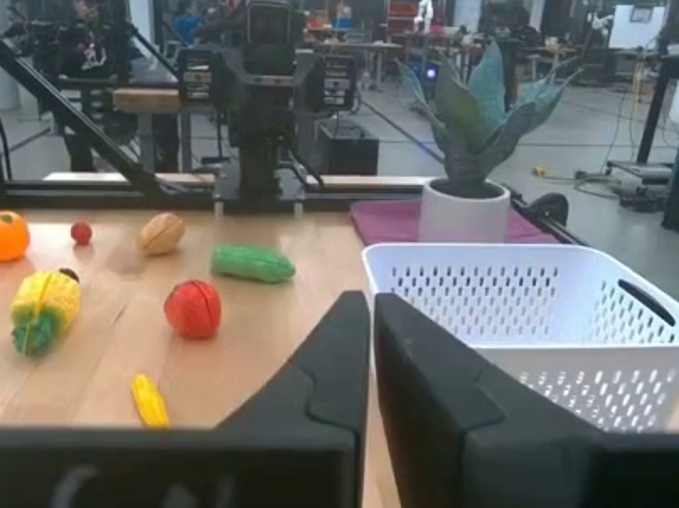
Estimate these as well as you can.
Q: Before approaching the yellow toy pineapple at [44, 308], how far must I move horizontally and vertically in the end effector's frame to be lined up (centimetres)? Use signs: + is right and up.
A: [-22, -15]
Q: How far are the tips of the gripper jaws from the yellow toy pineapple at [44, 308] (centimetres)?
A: 39
